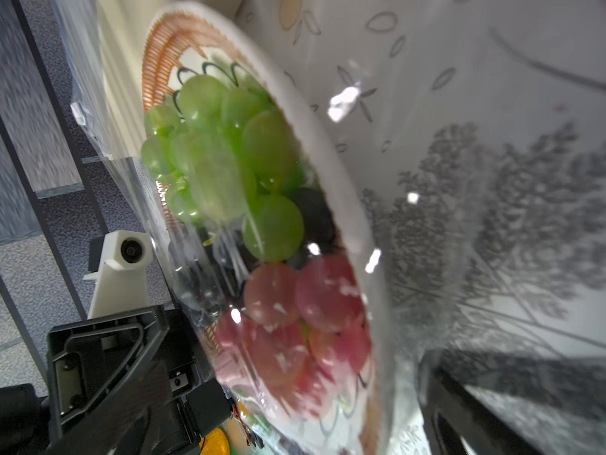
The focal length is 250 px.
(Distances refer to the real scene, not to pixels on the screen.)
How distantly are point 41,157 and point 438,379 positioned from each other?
0.77m

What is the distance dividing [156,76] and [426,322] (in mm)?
155

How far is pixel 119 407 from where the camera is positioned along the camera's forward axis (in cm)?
6.7

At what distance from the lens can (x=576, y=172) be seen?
0.06 metres

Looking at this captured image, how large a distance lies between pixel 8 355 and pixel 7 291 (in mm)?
122

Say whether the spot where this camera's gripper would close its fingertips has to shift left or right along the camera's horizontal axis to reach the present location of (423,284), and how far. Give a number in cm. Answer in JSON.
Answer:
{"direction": "right", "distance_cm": 4.6}

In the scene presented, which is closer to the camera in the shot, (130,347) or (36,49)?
(130,347)

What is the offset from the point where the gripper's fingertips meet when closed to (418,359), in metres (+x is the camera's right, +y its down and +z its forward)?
(0.049, -0.004, 0.006)

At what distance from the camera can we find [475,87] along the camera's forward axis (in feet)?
0.21

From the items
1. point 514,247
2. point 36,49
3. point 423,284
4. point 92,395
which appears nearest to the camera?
point 514,247

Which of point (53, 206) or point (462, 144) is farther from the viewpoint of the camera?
point (53, 206)

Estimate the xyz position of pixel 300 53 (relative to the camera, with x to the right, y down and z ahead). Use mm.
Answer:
(-1, -62, 97)

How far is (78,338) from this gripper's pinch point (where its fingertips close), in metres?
0.14

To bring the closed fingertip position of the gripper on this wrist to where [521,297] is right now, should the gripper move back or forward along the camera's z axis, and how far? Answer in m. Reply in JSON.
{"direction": "back", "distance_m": 0.025}

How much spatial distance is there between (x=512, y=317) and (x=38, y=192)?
779 mm

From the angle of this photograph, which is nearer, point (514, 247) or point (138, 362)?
point (514, 247)

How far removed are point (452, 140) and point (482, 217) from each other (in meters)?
0.02

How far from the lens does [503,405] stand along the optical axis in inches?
3.21

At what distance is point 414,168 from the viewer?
80 mm

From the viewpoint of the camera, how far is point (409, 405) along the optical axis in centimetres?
11.0

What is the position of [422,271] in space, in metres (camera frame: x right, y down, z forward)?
(0.040, 0.014, 0.088)

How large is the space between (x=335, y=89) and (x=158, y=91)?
0.314ft

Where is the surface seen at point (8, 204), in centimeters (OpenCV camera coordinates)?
(-61.6, -4.4, 48.9)

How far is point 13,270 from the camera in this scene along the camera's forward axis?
1.611ft

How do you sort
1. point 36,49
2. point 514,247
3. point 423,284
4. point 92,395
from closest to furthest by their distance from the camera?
point 514,247
point 423,284
point 92,395
point 36,49

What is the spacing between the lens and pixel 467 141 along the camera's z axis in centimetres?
6.8

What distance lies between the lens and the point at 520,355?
0.241 feet
